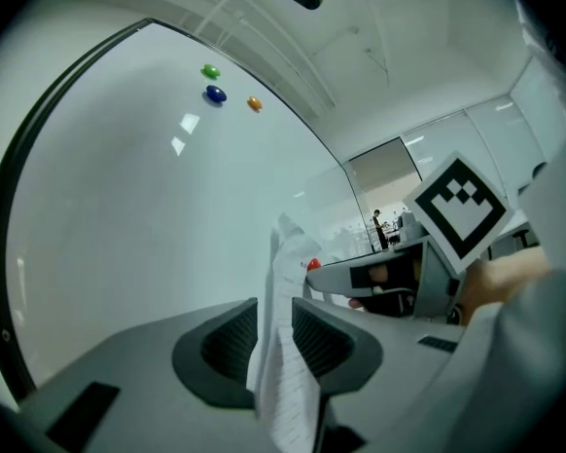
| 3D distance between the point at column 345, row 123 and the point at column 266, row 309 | 275.0 cm. |
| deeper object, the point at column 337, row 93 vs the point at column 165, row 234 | The point at column 337, row 93. |
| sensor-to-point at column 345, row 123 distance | 198.7 cm. |
